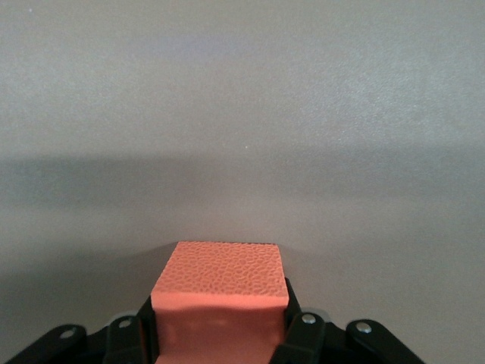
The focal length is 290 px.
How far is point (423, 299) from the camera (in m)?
0.184
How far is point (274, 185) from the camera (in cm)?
17.1
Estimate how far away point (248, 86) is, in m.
0.163
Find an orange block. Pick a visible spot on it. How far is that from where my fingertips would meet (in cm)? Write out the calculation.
Where the fingertips would meet: at (225, 290), depth ~ 16.4 cm
Orange block: at (220, 293), depth ~ 12.5 cm
Forward = object depth - fingertip depth = 12.5 - 16.4 = -3.9 cm
Right of the fingertips ~ 0.0 cm
Down from the fingertips ~ -1.2 cm
Straight-line distance = sqrt(forward**2 + right**2 + down**2) = sqrt((-3.9)**2 + 0.0**2 + (-1.2)**2) = 4.1 cm
